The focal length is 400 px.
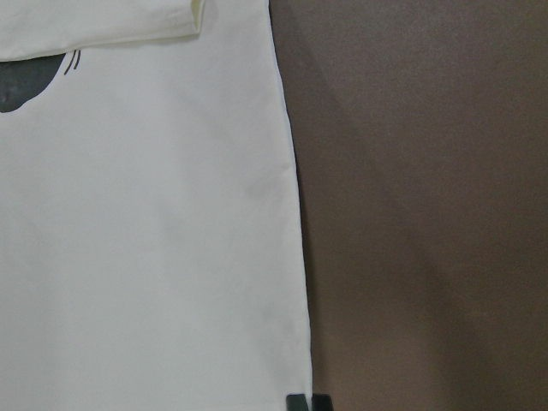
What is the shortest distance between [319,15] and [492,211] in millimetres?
150

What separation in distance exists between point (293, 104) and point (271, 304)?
117 millimetres

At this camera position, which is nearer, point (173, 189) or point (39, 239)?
point (173, 189)

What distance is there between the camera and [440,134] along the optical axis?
0.674 feet

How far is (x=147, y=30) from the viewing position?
0.921 ft

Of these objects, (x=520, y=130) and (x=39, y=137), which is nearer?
(x=520, y=130)

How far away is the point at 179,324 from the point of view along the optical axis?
0.774 feet

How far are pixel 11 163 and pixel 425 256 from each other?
30.4cm

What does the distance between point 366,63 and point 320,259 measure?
114 millimetres

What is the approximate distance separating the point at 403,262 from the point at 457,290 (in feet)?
0.091

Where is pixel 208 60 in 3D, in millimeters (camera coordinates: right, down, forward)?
(-44, -95, 261)

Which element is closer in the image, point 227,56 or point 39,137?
point 227,56

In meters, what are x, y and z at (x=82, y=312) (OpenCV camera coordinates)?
(-0.127, 0.071, 0.260)

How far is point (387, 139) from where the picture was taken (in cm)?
21.4

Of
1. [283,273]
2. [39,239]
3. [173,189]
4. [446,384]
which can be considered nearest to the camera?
[446,384]

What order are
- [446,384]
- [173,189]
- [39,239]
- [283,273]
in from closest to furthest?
[446,384], [283,273], [173,189], [39,239]

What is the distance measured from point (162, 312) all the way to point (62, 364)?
8.4 centimetres

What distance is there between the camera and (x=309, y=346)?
208 millimetres

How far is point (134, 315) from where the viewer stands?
247 millimetres

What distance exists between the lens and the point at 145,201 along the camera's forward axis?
25.8cm

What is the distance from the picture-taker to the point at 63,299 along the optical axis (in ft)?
0.877

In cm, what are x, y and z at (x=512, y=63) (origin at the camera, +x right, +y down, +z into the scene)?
(12.0, -7.1, 20.0)

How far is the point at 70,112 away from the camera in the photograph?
0.293 metres
